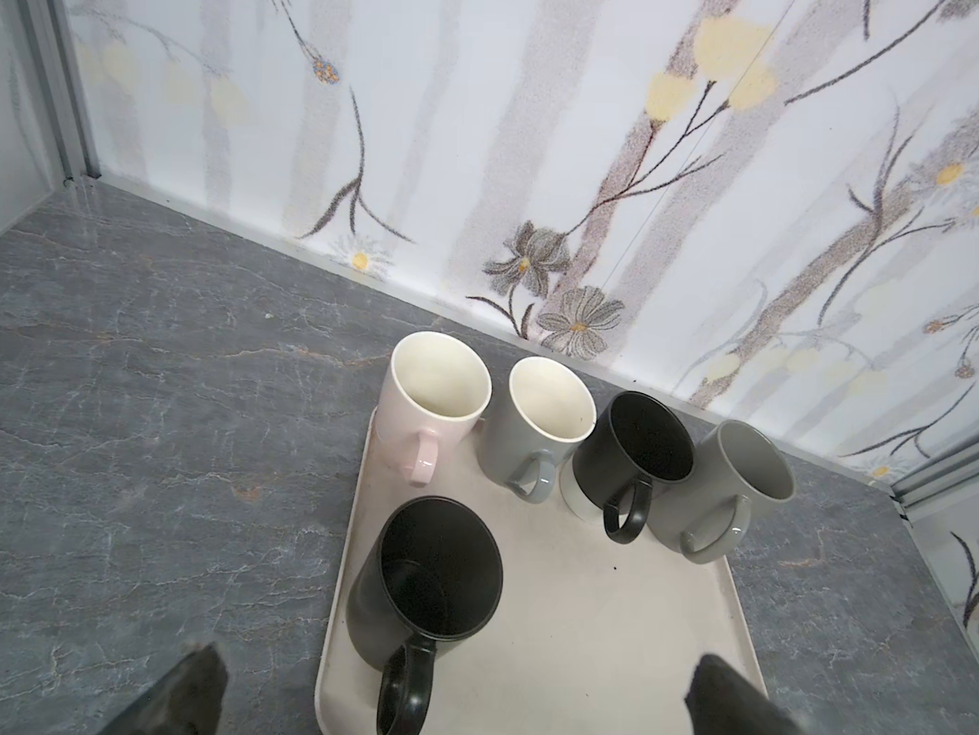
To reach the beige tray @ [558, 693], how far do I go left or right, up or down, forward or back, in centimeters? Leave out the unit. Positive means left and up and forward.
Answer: (-7.9, -24.6, 15.8)
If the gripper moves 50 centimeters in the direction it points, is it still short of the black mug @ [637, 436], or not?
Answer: Nope.
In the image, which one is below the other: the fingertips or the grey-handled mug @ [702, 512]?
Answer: The fingertips.
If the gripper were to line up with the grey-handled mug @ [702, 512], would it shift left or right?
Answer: right
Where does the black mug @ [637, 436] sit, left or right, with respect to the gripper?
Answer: right
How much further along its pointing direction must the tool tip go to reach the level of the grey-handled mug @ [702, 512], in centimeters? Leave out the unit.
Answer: 26.8
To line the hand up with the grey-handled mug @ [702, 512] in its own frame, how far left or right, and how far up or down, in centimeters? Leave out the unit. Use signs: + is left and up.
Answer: (-22.2, -17.7)
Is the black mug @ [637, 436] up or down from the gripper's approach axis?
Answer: down
